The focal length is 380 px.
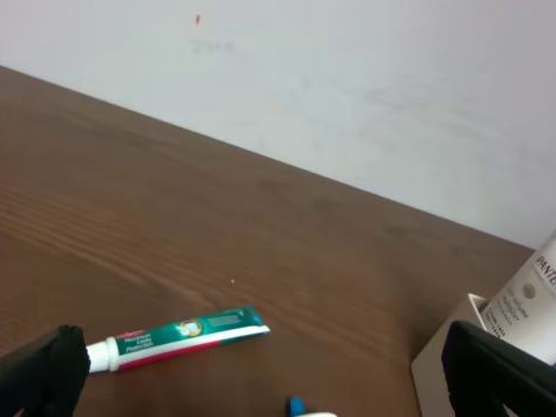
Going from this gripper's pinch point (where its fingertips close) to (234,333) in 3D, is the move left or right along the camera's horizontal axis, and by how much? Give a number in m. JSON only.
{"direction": "left", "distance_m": 0.027}

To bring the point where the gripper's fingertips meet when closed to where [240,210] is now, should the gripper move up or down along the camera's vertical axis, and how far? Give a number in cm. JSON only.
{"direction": "up", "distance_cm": 3.2}

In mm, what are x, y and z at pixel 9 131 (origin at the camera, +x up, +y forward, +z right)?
(95, 440, -330)

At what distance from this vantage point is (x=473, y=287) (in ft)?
1.59

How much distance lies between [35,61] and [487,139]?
70.2 cm

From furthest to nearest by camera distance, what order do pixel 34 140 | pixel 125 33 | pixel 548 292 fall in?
pixel 125 33 → pixel 34 140 → pixel 548 292

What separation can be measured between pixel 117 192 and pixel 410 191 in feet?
1.45

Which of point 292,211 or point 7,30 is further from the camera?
point 7,30

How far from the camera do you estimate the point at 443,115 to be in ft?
1.80

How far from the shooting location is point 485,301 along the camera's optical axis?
28.9 cm

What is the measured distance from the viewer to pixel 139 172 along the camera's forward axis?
458 mm

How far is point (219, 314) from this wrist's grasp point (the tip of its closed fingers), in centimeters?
21.4

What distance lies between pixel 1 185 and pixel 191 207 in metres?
0.19

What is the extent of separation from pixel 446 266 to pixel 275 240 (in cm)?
24.0

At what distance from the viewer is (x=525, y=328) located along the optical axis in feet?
0.80

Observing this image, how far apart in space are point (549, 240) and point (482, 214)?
0.40m

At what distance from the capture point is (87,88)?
58.6 centimetres

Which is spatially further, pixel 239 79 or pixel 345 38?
pixel 239 79

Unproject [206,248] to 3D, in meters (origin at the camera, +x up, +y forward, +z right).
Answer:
(-0.041, 0.382, -0.073)

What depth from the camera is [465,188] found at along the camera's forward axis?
1.980ft

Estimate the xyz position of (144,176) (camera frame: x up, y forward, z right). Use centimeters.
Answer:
(3.9, 45.4, -16.5)

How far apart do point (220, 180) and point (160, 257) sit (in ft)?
0.59

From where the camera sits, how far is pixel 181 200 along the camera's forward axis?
1.434ft

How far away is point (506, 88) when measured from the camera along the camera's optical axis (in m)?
0.52

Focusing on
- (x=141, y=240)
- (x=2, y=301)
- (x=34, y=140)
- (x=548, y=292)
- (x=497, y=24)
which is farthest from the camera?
(x=497, y=24)

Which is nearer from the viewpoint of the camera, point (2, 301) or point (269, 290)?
point (2, 301)

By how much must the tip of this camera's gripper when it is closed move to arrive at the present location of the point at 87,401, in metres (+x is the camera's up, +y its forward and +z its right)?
(-0.085, 0.129, -0.111)
